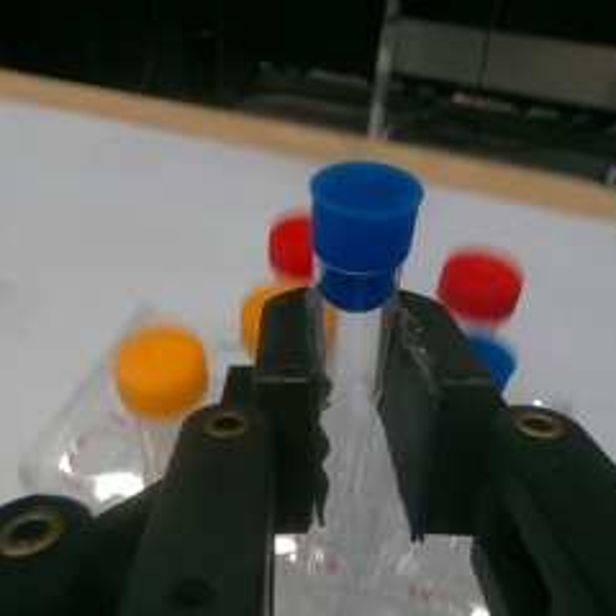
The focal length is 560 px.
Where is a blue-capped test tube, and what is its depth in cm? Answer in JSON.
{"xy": [368, 196], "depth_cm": 6.7}
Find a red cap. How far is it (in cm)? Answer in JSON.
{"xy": [481, 275], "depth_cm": 14.2}
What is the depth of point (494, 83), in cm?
163.1
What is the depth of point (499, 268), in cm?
14.5
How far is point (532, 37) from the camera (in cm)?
151.0
